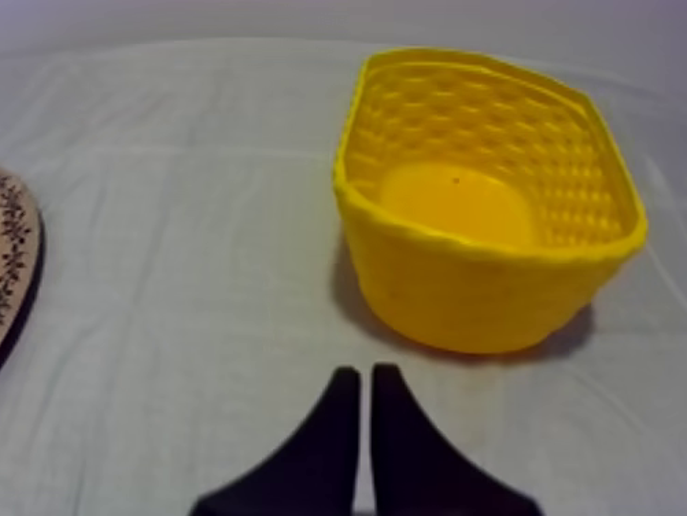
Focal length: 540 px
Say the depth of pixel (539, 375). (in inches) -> ~12.3 in
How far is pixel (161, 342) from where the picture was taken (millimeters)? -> ~306 mm
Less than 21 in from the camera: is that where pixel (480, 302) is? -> yes
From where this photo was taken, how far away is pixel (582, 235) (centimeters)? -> ~34.2 cm
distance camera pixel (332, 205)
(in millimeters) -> ~404 mm
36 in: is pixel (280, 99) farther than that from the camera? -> no
